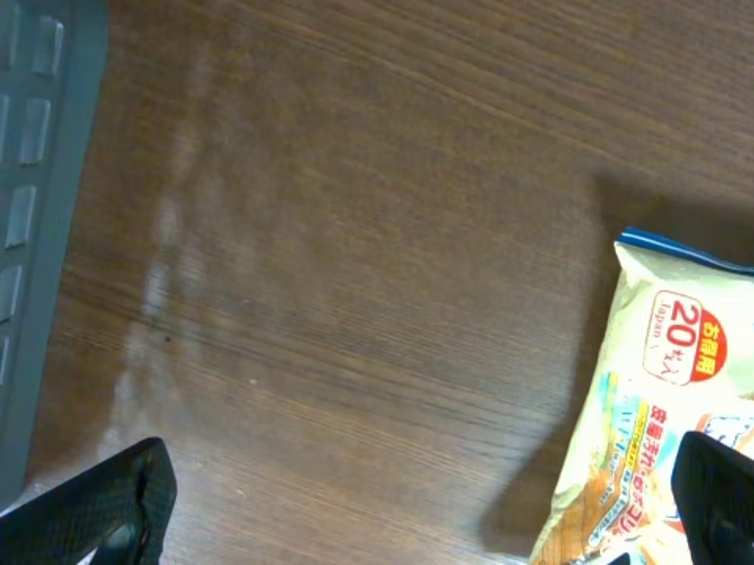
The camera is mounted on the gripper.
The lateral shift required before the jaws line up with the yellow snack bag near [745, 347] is fourteen centimetres right.
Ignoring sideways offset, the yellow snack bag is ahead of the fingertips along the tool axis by eleven centimetres.
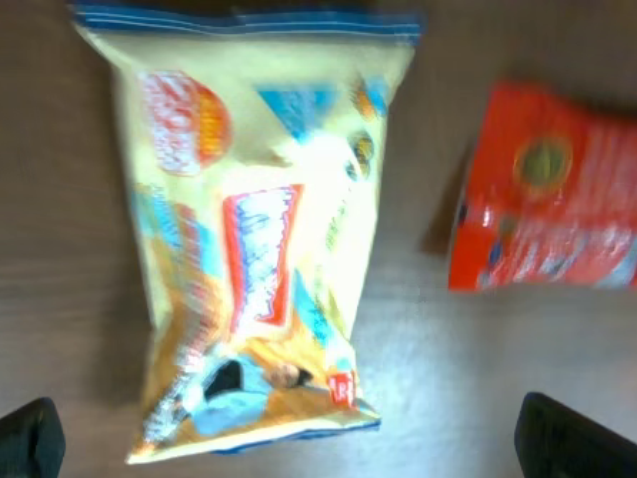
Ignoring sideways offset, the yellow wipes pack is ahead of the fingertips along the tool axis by twelve centimetres.
